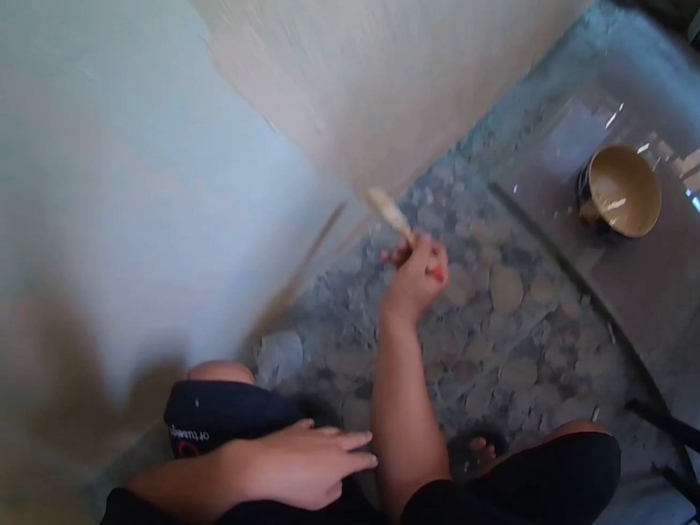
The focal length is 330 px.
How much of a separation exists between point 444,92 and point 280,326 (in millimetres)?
568

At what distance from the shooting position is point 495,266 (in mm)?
616

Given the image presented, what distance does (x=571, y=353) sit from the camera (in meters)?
0.556

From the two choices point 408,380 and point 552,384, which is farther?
point 552,384

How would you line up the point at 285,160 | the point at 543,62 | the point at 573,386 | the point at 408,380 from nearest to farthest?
1. the point at 285,160
2. the point at 408,380
3. the point at 573,386
4. the point at 543,62

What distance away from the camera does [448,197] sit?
654 millimetres

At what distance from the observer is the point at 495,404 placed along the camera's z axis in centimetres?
59.0

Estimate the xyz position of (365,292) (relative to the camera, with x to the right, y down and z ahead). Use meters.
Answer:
(0.032, 0.062, 0.679)

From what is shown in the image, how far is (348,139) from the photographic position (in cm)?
39.0

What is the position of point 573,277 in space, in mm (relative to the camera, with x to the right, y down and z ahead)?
(460, 39, 566)

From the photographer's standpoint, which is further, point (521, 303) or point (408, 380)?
point (521, 303)

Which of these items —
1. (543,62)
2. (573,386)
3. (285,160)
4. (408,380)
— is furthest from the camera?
(543,62)

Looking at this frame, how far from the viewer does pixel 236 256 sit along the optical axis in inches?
16.01

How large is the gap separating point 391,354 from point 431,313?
0.273 metres

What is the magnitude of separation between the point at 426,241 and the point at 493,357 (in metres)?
0.346

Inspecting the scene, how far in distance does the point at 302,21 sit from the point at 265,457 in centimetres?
34.8

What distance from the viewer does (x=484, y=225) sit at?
635 mm

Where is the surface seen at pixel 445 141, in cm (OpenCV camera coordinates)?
(19.7, -24.2, 62.3)

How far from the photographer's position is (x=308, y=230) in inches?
19.84

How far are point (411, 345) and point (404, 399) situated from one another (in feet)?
0.226

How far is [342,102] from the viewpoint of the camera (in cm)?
32.2

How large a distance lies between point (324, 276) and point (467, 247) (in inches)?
11.93

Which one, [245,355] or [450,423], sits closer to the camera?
[450,423]
